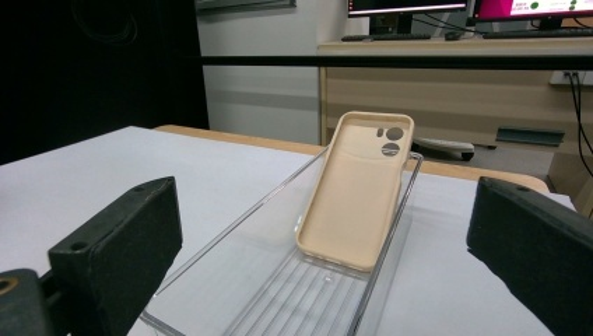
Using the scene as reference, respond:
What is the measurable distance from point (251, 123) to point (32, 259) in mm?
1587

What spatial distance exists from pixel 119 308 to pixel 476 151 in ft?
7.593

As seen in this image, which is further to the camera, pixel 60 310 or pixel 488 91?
pixel 488 91

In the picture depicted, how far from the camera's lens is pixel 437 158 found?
1959 mm

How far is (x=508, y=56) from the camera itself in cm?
89.1

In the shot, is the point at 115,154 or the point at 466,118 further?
the point at 466,118

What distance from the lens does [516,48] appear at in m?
1.091

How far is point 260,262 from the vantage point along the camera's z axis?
255 millimetres

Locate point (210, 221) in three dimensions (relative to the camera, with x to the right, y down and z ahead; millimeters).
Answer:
(-94, 60, 336)

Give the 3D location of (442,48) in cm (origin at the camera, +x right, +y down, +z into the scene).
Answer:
(60.1, -48.7, 123.6)

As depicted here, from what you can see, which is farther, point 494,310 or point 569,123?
point 569,123

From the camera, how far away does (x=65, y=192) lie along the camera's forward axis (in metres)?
0.418

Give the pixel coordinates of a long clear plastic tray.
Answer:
(280, 294)

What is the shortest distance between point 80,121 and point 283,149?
1.234 meters

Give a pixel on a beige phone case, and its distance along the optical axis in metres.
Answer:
(357, 189), 0.295 metres

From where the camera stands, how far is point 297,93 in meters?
1.623

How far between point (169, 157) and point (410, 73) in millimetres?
1157

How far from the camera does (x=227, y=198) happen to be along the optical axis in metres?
0.386

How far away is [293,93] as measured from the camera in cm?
163.4
